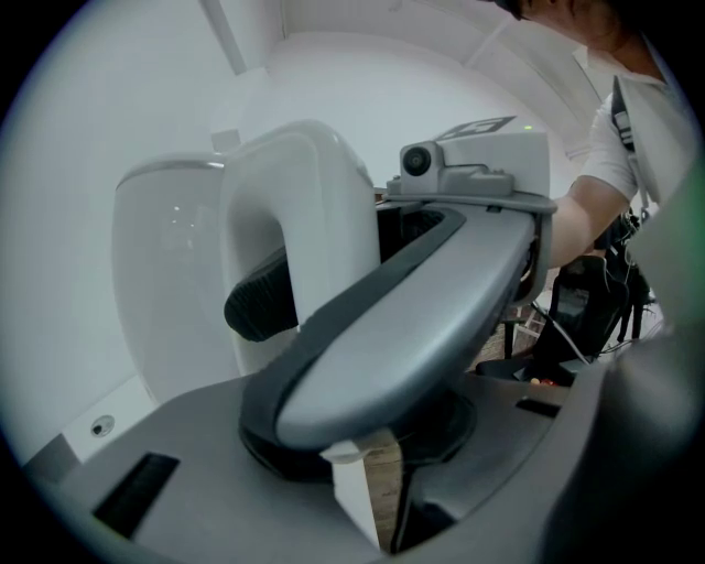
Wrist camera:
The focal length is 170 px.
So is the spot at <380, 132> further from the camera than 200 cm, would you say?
no
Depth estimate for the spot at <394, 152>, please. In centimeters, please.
around 77.8 cm
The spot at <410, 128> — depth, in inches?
around 30.3 in
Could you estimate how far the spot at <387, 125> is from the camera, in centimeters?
around 75.4 cm
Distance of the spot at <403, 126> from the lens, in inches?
around 30.1 in
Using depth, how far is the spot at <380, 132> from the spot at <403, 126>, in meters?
around 0.170 m
